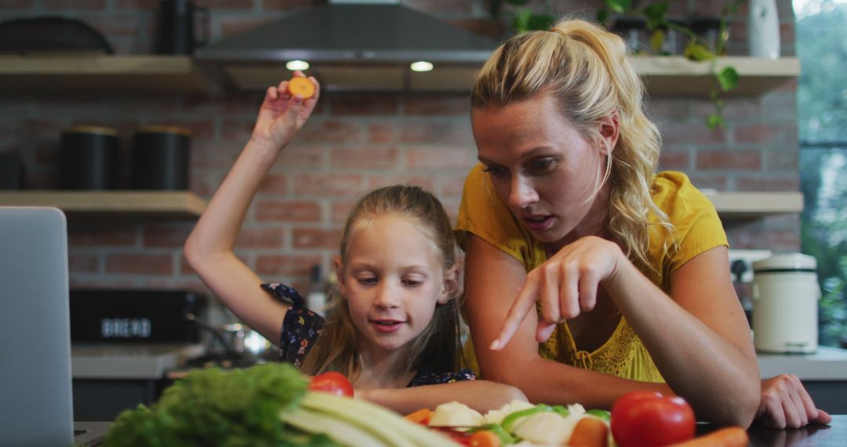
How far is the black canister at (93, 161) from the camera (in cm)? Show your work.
Edge pixels: (89, 125), (89, 190)
Physical size ≈ 20.6 cm
Size in pixels = 190 - 125 = 65 px
Focal length ≈ 810 px
Distance from the camera = focal length × physical size / size in pixels = 810 × 20.6 / 65 = 256.7 cm
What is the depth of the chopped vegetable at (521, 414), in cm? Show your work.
Edge pixels: (502, 428), (547, 405)
Physical size ≈ 4.4 cm
Size in pixels = √((547 - 502)² + (428 - 405)²) = 51 px
Distance from the camera = focal length × physical size / size in pixels = 810 × 4.4 / 51 = 69.9 cm
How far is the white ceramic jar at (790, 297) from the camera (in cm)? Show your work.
Edge pixels: (785, 253), (785, 353)
Physical size ≈ 26.9 cm
Size in pixels = 353 - 253 = 100 px
Distance from the camera = focal length × physical size / size in pixels = 810 × 26.9 / 100 = 217.9 cm
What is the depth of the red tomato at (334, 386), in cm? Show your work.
Edge pixels: (309, 383), (353, 390)
Physical size ≈ 4.2 cm
Size in pixels = √((353 - 309)² + (390 - 383)²) = 45 px
Distance from the camera = focal length × physical size / size in pixels = 810 × 4.2 / 45 = 75.6 cm
